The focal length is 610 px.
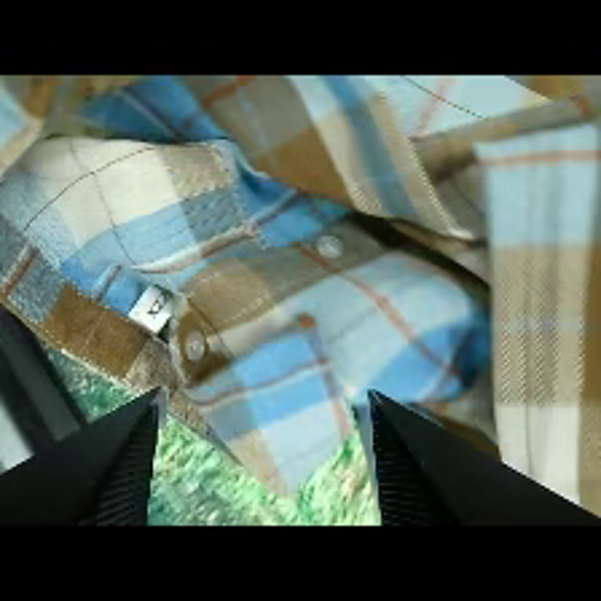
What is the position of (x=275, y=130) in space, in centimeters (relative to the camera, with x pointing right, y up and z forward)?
(0.7, 9.1, 27.5)

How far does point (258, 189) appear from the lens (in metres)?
0.28

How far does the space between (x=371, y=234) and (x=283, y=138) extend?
0.06 meters

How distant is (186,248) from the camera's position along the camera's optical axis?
10.69 inches

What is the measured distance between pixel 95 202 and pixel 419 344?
0.15 metres

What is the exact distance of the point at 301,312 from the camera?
251 mm

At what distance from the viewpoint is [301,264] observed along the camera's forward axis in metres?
0.27

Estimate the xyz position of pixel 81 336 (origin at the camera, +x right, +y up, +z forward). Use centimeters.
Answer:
(-7.9, -0.2, 27.3)

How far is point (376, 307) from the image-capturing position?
25.4 centimetres

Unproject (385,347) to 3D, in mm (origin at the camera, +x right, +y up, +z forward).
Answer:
(51, -6, 252)

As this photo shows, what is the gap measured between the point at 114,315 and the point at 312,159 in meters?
0.11

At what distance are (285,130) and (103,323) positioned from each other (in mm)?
119

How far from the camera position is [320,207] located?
11.39 inches

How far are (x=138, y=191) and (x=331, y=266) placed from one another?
0.09 m

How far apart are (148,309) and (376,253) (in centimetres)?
10.6

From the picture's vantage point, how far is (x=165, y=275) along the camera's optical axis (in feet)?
0.89

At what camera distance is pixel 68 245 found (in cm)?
27.6

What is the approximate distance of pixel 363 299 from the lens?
255 millimetres
